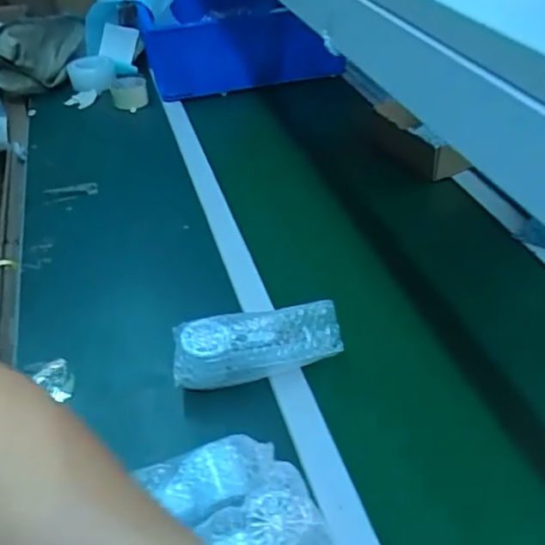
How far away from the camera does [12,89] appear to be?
1.31 metres

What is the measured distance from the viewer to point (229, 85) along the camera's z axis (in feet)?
4.54

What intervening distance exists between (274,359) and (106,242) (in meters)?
0.47

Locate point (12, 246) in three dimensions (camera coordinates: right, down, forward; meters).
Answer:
(-0.416, -0.042, 0.915)

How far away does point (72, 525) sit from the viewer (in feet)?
0.84

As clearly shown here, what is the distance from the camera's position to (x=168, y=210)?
3.147 feet

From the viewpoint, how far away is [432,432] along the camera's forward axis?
0.77m

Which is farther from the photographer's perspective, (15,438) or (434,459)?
(434,459)

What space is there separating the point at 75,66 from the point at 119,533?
1.31 metres

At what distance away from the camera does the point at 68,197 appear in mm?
1011

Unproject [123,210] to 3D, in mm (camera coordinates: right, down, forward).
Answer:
(-262, -109, 1005)

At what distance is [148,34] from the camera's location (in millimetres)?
1345

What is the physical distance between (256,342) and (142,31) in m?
1.00

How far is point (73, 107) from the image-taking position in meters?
1.31

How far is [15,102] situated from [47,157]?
22.9 cm

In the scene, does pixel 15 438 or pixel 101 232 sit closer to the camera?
pixel 15 438

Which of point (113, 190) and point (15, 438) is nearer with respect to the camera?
point (15, 438)

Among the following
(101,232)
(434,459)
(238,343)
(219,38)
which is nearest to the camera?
(238,343)

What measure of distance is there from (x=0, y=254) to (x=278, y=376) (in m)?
0.55

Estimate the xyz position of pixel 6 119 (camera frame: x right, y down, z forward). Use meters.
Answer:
(-0.615, -0.355, 1.323)

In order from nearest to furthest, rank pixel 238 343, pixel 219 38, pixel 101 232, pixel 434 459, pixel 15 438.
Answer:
pixel 15 438 < pixel 238 343 < pixel 434 459 < pixel 101 232 < pixel 219 38

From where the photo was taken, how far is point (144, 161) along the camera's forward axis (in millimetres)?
1105

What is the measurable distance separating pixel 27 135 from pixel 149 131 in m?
0.33
